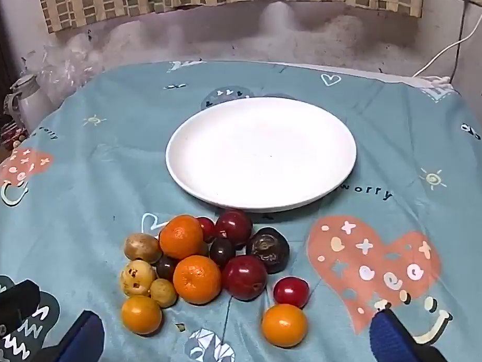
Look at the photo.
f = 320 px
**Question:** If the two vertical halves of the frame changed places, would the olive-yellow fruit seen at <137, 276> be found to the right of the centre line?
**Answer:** Yes.

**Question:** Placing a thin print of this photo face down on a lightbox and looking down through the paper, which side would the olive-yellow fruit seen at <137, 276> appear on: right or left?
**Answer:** Right.

